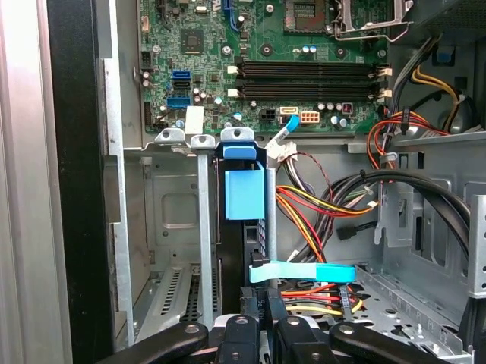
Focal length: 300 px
<question>Length of the straight line joining pixel (95, 137) and the disk near (245, 228)? Answer in cm. Digits only.</question>
<answer>8.6</answer>
<question>What is the direct line distance between pixel (282, 168) and pixel (41, 223)? Answer in cm. Digits only.</question>
<answer>24.9</answer>
<question>Tell me the depth offset from the disk near (245, 228) to pixel (419, 291). Answer in cm. Digits only.</question>
<answer>10.4</answer>
<question>does pixel (182, 314) exceed 12 centimetres in distance from the camera
Write 1 for yes and 0 for no.</question>
<answer>1</answer>
<question>What is the true 3D distance from pixel (139, 214) to pixel (419, 291)? Answer in cm. Digits only.</question>
<answer>26.3</answer>
<question>Find the depth of pixel (95, 137). Answer in cm. Digits only.</question>
<answer>13.2</answer>
